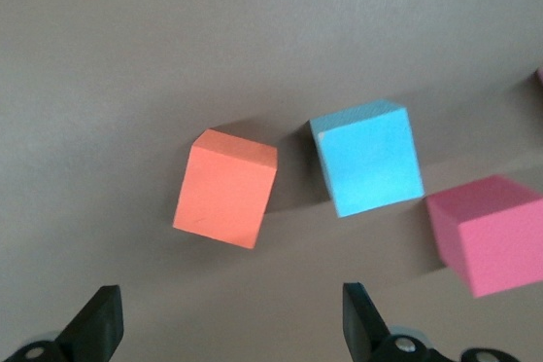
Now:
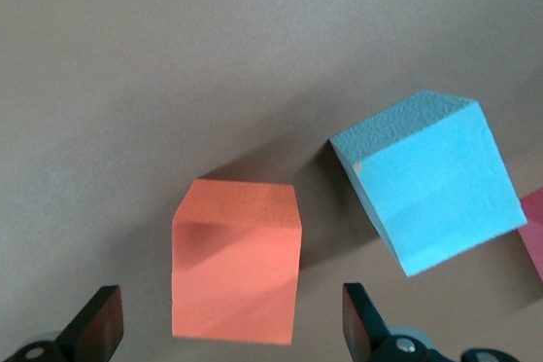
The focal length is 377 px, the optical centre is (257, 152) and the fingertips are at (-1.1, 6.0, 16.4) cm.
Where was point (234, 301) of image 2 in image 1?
[220, 210]
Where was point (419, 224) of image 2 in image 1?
[354, 181]
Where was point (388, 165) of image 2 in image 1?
[341, 138]
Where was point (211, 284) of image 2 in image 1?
[207, 195]
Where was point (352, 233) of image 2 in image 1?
[311, 193]
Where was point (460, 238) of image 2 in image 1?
[379, 197]
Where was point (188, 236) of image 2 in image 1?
[199, 158]
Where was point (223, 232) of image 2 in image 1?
[223, 161]
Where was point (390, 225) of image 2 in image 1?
[334, 177]
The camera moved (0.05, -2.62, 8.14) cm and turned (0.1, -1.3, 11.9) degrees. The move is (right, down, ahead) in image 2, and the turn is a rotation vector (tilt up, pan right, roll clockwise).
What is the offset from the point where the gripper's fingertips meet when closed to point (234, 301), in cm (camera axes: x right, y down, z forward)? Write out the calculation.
Same point in image 1: (220, 210)
Lens distortion: small
Without the rotation = (220, 210) rotated by (-0.1, 1.3, -11.9) degrees = (241, 216)
Parallax in y = 216 - 301 = -85 px
Pixels from centre = 216 - 152 = 64 px
Depth = (focal length * move down - pixels from centre * move ahead) / parallax = (377 * (-2.62) - 64 * 8.14) / (-85) = (-987.74 - 520.96) / (-85) = -1508.7 / (-85) = 17.7 cm
Right of the camera = (x - centre x) * depth / focal length = (234 - 257) * 17.7 / 377 = -1.1 cm
Down from the camera = (y - centre y) * depth / focal length = (301 - 152) * 17.7 / 377 = 7.0 cm
From the fingertips = (right, down, depth) - fingertips = (-1.1, 7.0, 17.7) - (-1.1, 6.0, 16.4) = (0.0, 1.0, 1.3) cm
Would closing now pinch that exact spot? maybe
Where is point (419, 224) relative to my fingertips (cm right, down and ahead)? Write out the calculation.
Same point in image 1: (354, 181)
Lens distortion: small
Without the rotation = (354, 181) rotated by (-0.1, 1.3, -11.9) degrees = (367, 160)
Parallax in y = 160 - 224 = -64 px
Pixels from centre = 160 - 152 = 8 px
Depth = (focal length * move down - pixels from centre * move ahead) / parallax = (377 * (-2.62) - 8 * 8.14) / (-64) = (-987.74 - 65.12) / (-64) = -1052.86 / (-64) = 16.5 cm
Right of the camera = (x - centre x) * depth / focal length = (419 - 257) * 16.5 / 377 = 7.1 cm
Down from the camera = (y - centre y) * depth / focal length = (224 - 152) * 16.5 / 377 = 3.2 cm
From the fingertips = (right, down, depth) - fingertips = (7.1, 3.2, 16.5) - (-1.1, 6.0, 16.4) = (8.2, -2.8, 0.1) cm
Would closing now pinch that exact spot? no
